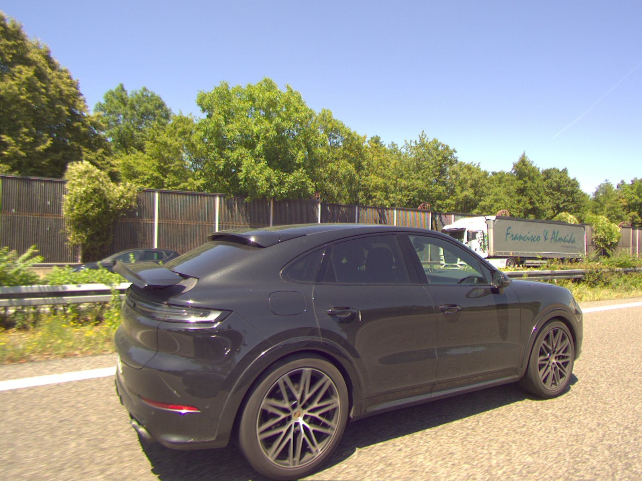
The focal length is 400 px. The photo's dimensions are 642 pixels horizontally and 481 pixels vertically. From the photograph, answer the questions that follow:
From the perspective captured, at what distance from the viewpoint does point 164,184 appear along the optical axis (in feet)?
106

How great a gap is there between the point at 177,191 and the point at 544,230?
29874mm

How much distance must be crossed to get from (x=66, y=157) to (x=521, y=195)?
47683 millimetres

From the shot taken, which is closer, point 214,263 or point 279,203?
point 214,263

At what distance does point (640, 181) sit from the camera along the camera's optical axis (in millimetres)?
62773

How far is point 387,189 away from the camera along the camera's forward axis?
1457 inches

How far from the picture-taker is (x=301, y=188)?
29689mm

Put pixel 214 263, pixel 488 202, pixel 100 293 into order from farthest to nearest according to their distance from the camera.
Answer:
pixel 488 202 > pixel 214 263 > pixel 100 293

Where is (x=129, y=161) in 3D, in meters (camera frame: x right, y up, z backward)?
(-13.82, 5.48, -28.58)

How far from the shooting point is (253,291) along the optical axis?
8.18 ft

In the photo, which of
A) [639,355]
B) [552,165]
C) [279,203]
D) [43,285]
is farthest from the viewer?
[552,165]

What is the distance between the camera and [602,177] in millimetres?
72304

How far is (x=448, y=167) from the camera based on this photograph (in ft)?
152

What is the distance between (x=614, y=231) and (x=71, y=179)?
62055mm

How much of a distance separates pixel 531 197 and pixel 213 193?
39700 mm

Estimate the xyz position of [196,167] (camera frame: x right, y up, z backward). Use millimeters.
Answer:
(-9645, 5431, -30722)

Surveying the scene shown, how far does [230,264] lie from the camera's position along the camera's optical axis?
2.54 m

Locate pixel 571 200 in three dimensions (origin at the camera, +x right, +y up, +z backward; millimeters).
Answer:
(36124, 5511, -56874)

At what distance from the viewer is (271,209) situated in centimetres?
2976

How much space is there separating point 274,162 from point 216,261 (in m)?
25.7

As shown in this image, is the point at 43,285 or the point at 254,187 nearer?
the point at 43,285

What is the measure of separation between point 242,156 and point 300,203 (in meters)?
5.64
